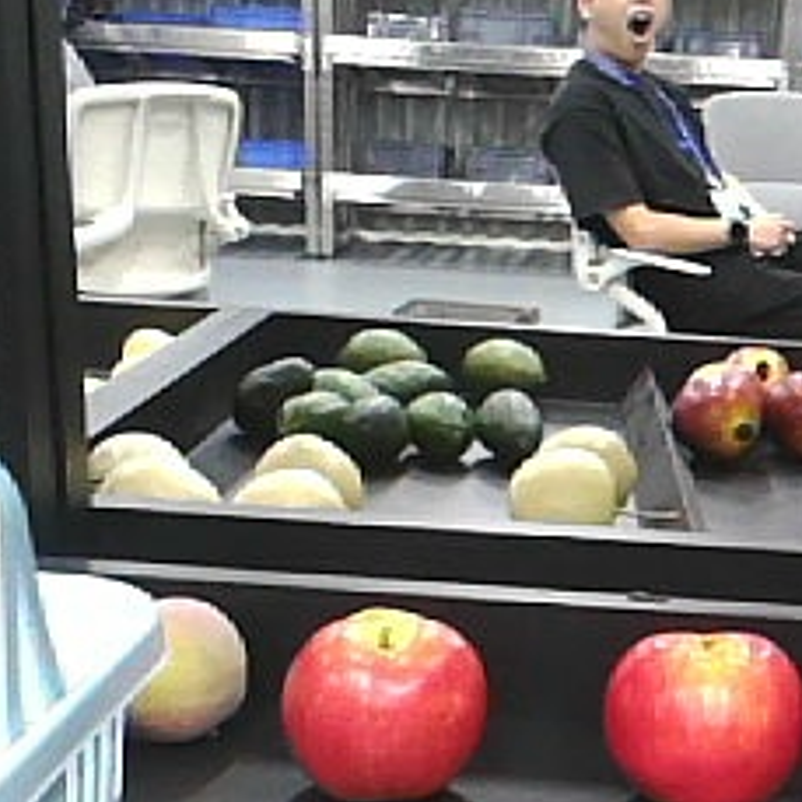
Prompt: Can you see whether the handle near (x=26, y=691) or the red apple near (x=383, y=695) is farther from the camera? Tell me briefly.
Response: My answer is the red apple.

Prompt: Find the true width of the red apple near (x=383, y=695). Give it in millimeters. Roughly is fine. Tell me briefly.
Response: It's about 97 millimeters across.

